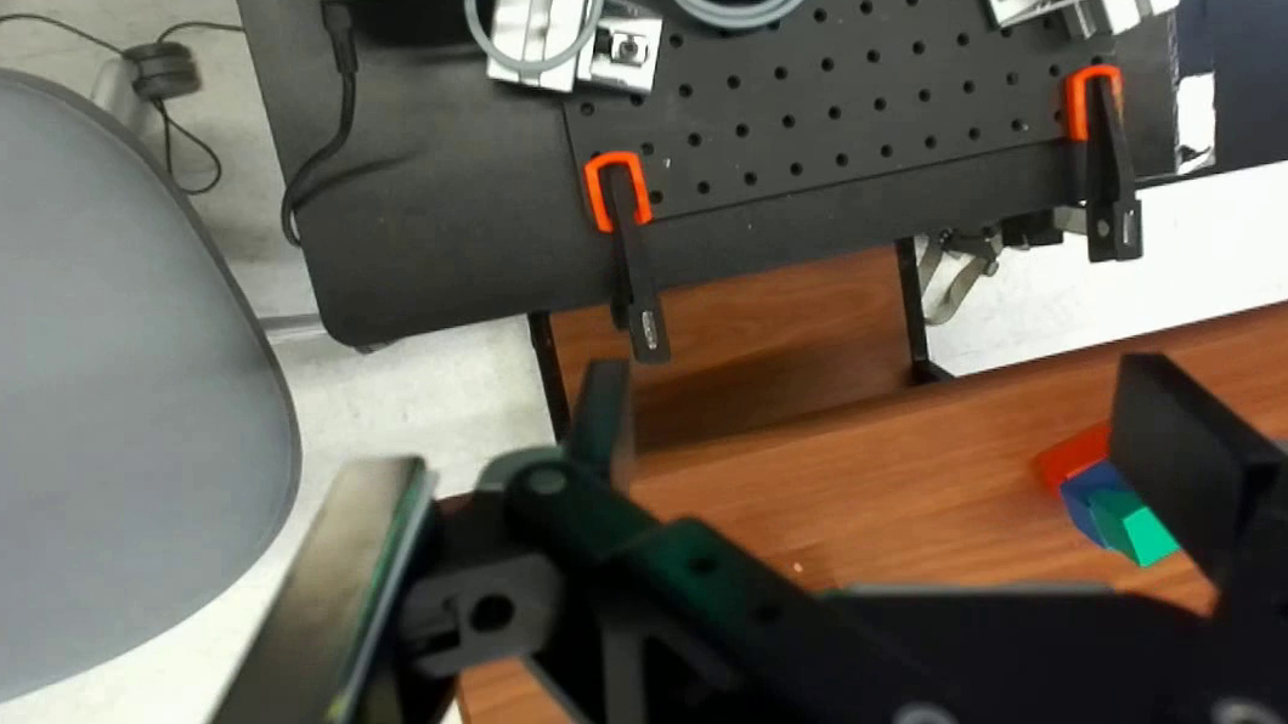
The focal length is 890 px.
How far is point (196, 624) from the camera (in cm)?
121.3
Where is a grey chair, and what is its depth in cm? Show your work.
Location: (106, 372)
Edges: (125, 128), (125, 652)
Span in the image = 652 - 128 = 524 px
Real span ≈ 41.9 cm
Distance from the camera = focal length * real span / span in the image = 890 * 41.9 / 524 = 71.2 cm
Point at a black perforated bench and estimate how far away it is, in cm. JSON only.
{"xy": [800, 118], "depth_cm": 47.8}
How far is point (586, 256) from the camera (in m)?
0.482
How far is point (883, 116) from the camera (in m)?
0.486
